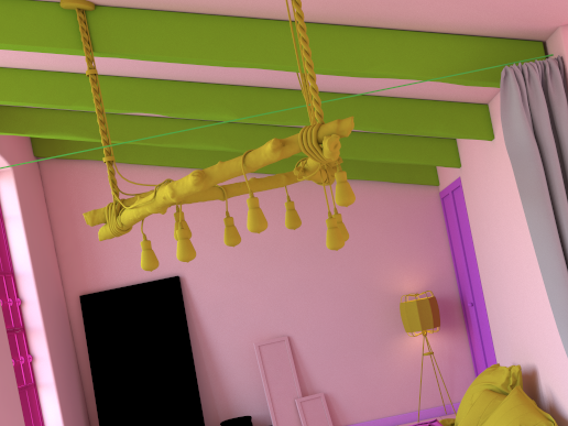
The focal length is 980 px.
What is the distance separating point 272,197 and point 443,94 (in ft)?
13.9

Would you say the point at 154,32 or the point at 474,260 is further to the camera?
the point at 474,260

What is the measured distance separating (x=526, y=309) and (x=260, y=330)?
14.2 ft

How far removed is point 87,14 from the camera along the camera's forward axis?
5.85m

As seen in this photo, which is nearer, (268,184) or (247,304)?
(268,184)

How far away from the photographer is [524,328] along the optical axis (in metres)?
7.90

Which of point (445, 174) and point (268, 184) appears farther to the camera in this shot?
point (445, 174)

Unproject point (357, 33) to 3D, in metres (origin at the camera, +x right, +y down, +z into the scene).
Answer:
(0.43, -1.05, 5.79)

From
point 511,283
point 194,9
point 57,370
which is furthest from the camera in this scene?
point 57,370

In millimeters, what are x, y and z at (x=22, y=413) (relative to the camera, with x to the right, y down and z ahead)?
(-2387, 1842, 9100)

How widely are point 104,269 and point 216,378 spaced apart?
1.80m

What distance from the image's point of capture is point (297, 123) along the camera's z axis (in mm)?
7788

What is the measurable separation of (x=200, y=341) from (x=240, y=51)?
6106mm

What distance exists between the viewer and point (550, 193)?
215 inches

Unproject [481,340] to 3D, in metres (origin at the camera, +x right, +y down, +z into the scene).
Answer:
(2.13, 1.37, 10.34)

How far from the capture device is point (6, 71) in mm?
7893

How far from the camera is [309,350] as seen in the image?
11313mm

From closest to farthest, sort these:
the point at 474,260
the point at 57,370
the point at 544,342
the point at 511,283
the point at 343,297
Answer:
the point at 544,342
the point at 511,283
the point at 474,260
the point at 57,370
the point at 343,297

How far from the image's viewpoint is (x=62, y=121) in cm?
971

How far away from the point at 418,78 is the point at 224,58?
1.15 meters

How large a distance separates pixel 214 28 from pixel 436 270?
6172 millimetres

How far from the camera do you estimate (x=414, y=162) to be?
9558 millimetres

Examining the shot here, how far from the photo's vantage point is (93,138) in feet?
31.8
